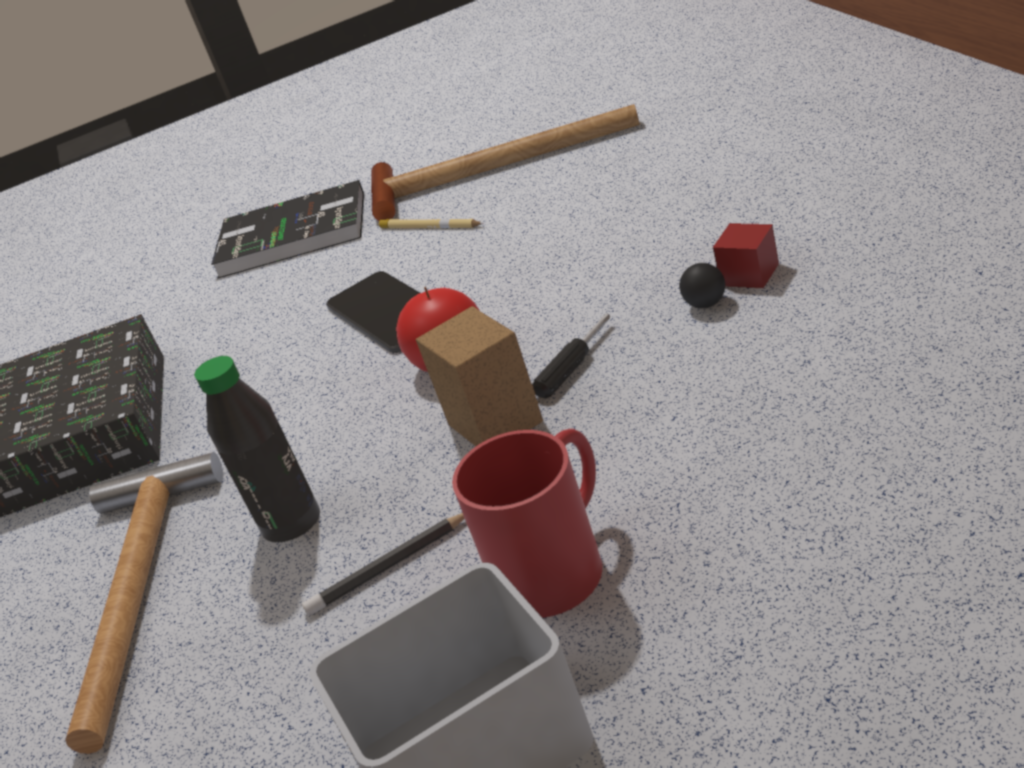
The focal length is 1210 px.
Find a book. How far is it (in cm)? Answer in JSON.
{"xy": [289, 229], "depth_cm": 137.3}
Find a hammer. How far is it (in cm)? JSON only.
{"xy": [491, 158], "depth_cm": 138.3}
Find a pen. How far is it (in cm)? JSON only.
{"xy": [429, 223], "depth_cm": 131.4}
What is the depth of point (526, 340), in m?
1.086
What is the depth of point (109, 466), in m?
1.081
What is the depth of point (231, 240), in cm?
139.2
